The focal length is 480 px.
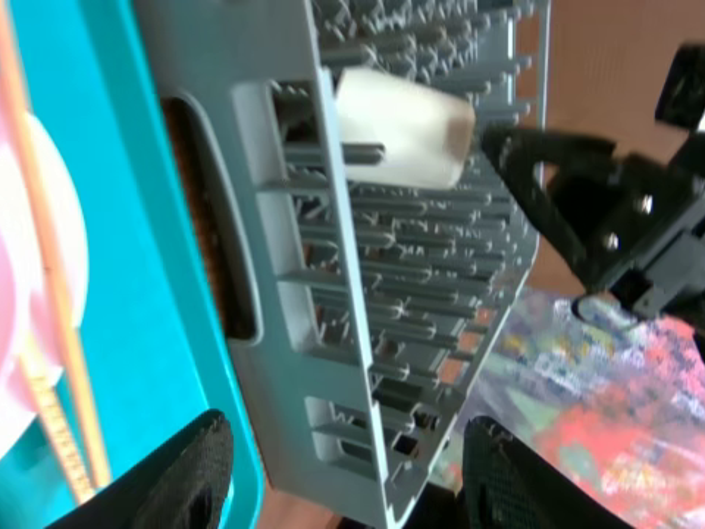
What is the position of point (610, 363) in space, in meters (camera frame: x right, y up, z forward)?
(0.515, -0.199, 0.952)

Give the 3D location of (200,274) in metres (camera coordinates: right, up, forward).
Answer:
(-0.085, -0.005, 0.267)

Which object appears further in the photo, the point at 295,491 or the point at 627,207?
the point at 295,491

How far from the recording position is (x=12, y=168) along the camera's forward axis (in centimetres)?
17.3

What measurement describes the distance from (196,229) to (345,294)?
9.8 centimetres

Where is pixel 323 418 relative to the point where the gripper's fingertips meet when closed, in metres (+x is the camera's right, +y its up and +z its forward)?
(-0.017, -0.068, 0.220)

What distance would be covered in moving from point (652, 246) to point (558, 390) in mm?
923

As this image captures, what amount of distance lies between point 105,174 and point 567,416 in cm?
108.8

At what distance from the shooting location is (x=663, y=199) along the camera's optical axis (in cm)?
21.1

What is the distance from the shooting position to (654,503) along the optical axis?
1027 millimetres

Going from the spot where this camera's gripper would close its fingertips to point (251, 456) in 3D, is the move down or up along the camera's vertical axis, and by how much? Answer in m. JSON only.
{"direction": "down", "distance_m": 0.097}

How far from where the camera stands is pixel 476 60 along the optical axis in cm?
58.1

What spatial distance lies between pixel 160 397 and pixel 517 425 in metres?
1.04

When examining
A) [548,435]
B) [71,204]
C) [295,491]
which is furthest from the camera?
[548,435]

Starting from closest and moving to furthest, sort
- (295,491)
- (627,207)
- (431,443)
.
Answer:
(627,207) < (295,491) < (431,443)

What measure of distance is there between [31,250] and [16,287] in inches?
1.04

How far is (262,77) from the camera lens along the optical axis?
0.21 metres

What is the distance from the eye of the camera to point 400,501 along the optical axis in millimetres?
367

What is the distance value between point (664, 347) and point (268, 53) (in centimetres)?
95.1

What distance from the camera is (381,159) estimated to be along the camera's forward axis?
268mm

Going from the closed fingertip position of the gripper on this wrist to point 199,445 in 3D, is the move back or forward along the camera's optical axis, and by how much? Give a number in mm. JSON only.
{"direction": "back", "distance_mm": 19}

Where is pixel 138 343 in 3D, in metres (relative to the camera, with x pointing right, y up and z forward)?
(-0.114, -0.042, 0.253)

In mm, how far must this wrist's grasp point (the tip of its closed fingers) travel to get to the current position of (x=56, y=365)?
153

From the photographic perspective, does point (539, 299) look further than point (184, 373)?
Yes

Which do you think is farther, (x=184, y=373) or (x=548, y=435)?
(x=548, y=435)

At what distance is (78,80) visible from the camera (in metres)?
0.21

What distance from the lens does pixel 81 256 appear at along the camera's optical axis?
0.20 metres
